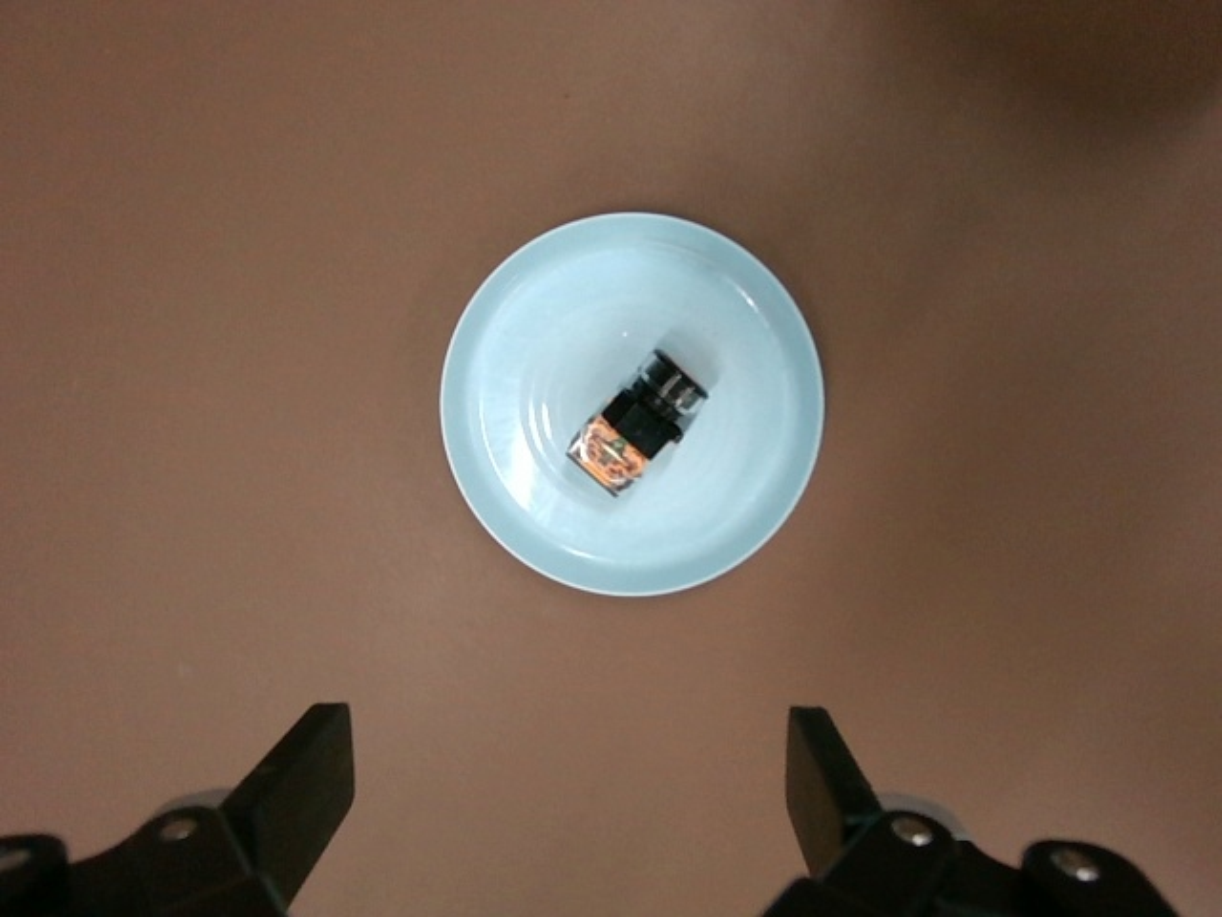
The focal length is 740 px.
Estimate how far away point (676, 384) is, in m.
0.343
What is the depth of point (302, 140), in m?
0.359
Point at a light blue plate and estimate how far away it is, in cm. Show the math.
Location: (558, 329)
Endpoints: (632, 214), (632, 595)
Apparent size = 595 - 214 = 381 px
Physical size ≈ 18.5 cm
Distance from the camera = focal length * physical size / apparent size = 740 * 18.5 / 381 = 35.9 cm
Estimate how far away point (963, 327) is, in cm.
36.3
